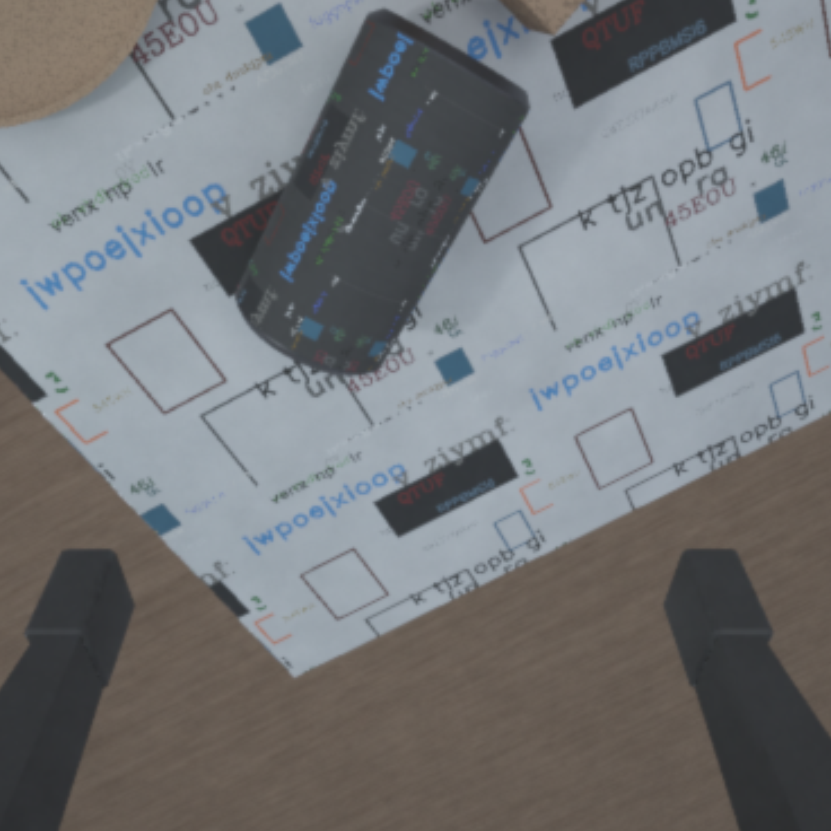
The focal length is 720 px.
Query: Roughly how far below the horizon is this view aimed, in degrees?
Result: 55 degrees
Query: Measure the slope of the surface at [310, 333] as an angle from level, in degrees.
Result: 13 degrees
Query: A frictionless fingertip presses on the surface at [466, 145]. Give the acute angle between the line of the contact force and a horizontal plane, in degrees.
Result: 72 degrees
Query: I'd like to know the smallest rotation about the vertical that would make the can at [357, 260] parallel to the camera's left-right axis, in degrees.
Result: 61 degrees
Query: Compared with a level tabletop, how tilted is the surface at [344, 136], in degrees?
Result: 52 degrees
